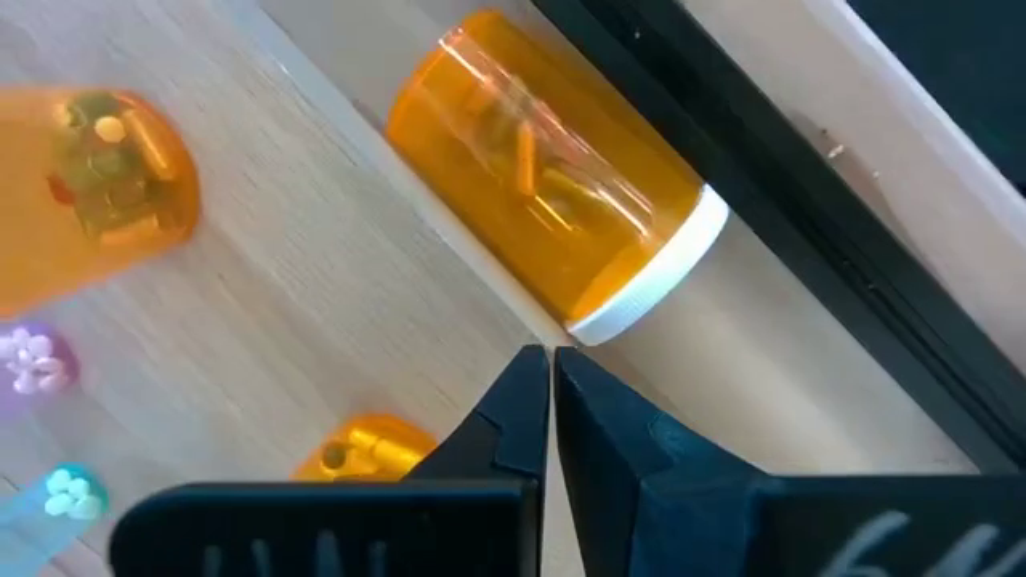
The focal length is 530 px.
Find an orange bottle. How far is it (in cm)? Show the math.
Pixel: (116, 226)
Opposite edges: (99, 88), (99, 278)
Apparent size = 278 - 88 = 190 px
Actual size: about 4.9 cm
Depth = focal length * actual size / apparent size = 530 * 4.9 / 190 = 13.7 cm
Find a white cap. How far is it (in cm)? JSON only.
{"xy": [597, 330], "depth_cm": 12.4}
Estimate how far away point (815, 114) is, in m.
0.111
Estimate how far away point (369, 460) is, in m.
0.140
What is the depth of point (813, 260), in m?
0.116
